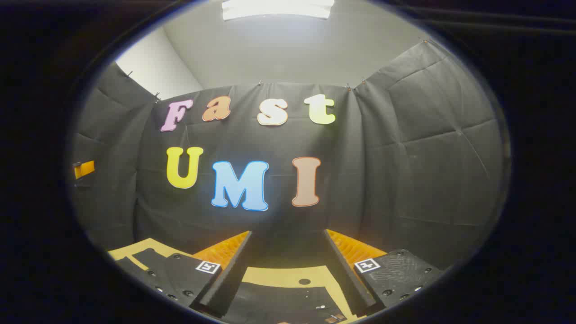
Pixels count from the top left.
[request] Distance of the surface at [193, 150] from camera < 170 cm?
a: No
b: Yes
[reply] b: Yes
[request] i need the depth for the surface at [193, 252]
a: 114 cm
b: 64 cm
c: 369 cm
d: 205 cm
[reply] b: 64 cm
[request] I'm wondering how far the surface at [193, 252] is from the surface at [193, 150].
a: 77 cm
b: 51 cm
[reply] a: 77 cm
